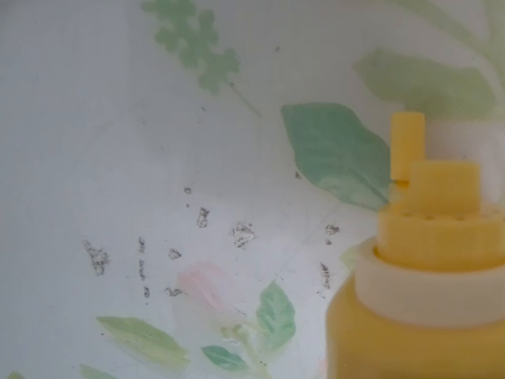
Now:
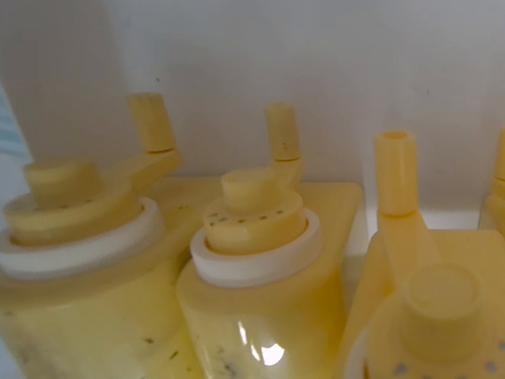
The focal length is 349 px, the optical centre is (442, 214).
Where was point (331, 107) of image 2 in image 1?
out of view
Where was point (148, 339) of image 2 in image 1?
out of view
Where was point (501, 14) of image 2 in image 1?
out of view
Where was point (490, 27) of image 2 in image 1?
out of view
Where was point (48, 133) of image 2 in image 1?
out of view
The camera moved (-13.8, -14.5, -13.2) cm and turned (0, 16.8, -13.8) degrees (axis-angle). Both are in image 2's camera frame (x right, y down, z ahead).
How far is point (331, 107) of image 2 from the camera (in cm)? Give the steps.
Same point in image 1: out of view, so can't triangulate
Depth by eye ≈ 15.4 cm
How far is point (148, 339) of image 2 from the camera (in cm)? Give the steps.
Same point in image 1: out of view, so can't triangulate
Depth by eye ≈ 10.2 cm
